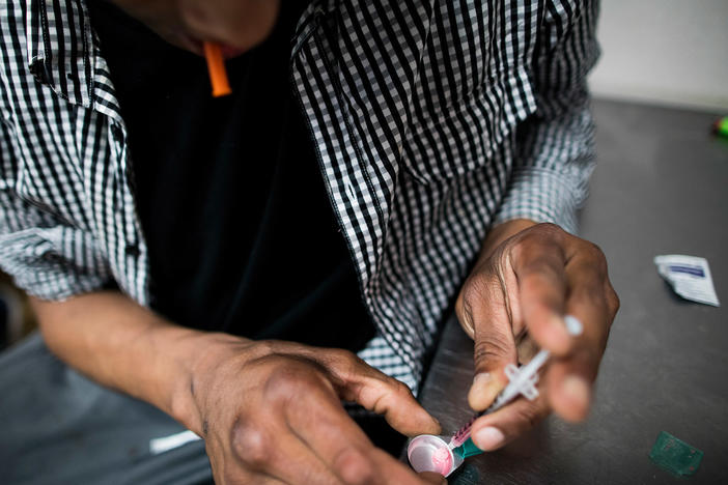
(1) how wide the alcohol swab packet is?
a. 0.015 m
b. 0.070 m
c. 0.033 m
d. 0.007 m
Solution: c
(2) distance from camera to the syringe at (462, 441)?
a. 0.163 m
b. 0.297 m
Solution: b
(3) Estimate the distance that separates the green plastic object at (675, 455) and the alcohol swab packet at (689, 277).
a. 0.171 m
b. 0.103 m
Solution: a
